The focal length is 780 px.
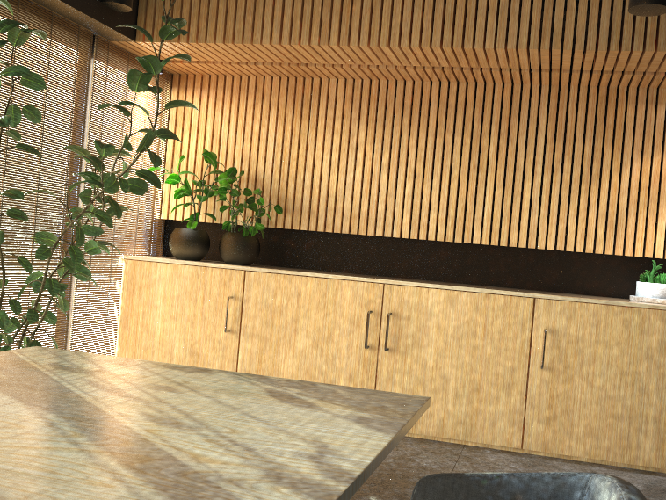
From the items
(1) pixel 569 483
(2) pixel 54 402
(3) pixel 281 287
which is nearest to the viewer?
(1) pixel 569 483

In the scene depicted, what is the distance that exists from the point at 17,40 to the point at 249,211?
2.86m

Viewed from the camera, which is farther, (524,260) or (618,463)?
(524,260)

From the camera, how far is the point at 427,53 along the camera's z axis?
6.03 meters

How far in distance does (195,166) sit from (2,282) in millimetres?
2891

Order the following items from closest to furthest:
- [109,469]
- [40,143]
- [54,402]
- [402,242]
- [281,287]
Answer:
1. [109,469]
2. [54,402]
3. [40,143]
4. [281,287]
5. [402,242]

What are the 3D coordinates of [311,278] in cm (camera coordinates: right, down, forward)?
(-18, 25, 662)

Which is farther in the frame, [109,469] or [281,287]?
[281,287]

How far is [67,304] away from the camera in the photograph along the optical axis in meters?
5.60

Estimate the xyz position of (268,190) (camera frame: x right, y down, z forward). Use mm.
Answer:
(-609, -565, 7387)

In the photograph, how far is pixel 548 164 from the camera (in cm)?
670

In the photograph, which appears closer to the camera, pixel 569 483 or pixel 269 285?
pixel 569 483

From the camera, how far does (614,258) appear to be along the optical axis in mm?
6726

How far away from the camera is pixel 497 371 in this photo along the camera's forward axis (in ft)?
20.3

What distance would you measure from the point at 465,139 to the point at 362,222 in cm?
119

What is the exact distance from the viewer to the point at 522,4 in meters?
5.68

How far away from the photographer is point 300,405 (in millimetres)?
2727

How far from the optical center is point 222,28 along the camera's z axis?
631 centimetres

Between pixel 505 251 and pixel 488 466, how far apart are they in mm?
2083

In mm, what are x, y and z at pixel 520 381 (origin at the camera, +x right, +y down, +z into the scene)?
(1487, 1044, 6134)

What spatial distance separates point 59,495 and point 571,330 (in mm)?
5042

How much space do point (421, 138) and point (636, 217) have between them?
2.00m

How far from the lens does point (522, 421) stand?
612 centimetres
